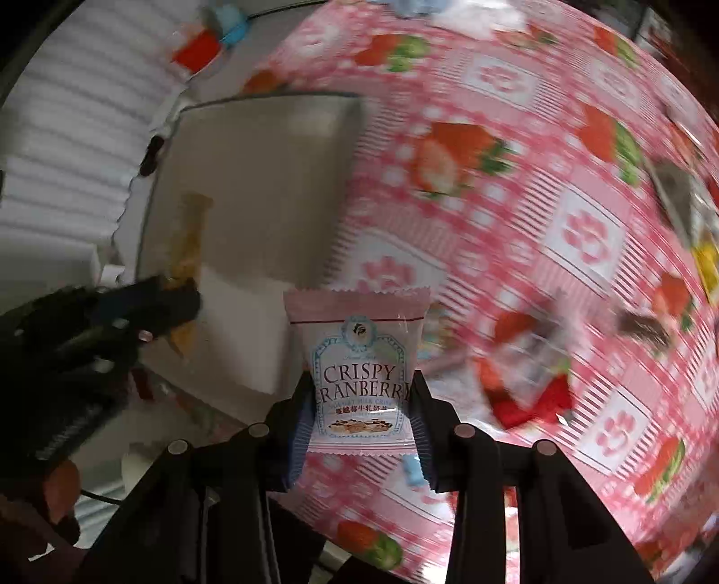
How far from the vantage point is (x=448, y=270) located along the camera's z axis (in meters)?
0.19

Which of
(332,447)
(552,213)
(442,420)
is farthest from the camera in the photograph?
(552,213)

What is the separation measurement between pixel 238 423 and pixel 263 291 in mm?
139

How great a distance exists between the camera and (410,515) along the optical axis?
0.644 ft

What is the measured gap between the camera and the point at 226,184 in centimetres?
23.2

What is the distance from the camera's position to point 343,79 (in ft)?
0.72

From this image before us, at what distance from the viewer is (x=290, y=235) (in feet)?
0.72

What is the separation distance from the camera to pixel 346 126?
208 millimetres

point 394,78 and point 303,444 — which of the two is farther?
point 394,78

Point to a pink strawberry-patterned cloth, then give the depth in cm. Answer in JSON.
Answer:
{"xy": [516, 202], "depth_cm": 17.7}

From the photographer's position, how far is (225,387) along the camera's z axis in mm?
247

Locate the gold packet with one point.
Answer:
(189, 238)

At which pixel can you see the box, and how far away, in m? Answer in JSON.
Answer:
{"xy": [269, 157], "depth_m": 0.222}

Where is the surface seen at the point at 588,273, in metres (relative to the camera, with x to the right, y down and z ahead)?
(0.173, -0.026, 0.159)

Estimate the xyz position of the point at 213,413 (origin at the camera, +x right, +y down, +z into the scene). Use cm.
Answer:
(-16.3, 11.7, 25.7)

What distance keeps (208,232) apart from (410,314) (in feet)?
0.79

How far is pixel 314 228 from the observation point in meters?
0.22

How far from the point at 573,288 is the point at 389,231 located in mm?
151

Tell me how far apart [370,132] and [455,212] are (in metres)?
0.11

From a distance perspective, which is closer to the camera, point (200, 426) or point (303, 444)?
point (303, 444)
